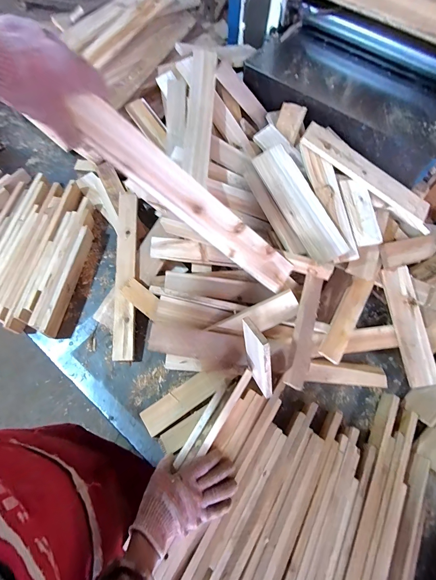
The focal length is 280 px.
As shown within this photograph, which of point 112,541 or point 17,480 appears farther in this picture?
point 112,541

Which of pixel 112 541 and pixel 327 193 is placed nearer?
pixel 112 541

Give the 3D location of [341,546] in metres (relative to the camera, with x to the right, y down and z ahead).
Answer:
(0.220, 0.458, 0.505)

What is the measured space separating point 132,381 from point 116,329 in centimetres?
12.8

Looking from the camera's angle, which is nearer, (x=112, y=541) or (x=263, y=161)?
(x=112, y=541)

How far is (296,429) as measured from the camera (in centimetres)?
57.9

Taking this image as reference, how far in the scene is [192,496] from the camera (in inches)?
19.35

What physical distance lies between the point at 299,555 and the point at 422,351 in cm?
47.4

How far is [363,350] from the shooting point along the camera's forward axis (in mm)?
646

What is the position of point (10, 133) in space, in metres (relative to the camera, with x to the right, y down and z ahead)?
(-0.715, -0.540, 0.978)

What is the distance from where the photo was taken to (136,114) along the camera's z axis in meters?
0.82

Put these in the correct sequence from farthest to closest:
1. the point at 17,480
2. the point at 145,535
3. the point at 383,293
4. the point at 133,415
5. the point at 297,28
the point at 297,28, the point at 383,293, the point at 133,415, the point at 145,535, the point at 17,480

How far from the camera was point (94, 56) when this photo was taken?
2.666 feet

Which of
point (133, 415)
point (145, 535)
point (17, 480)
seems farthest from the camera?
point (133, 415)

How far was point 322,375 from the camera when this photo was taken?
0.65 metres

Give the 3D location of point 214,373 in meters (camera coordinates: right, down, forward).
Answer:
(-0.008, 0.190, 0.646)

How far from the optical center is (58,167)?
90.4 centimetres

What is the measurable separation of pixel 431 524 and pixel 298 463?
0.29m

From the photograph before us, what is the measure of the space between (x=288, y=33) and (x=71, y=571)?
1208mm

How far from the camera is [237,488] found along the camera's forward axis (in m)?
0.53

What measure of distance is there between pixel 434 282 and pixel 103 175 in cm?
94.1

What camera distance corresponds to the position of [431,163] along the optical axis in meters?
0.62

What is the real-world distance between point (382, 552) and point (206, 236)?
2.133 feet
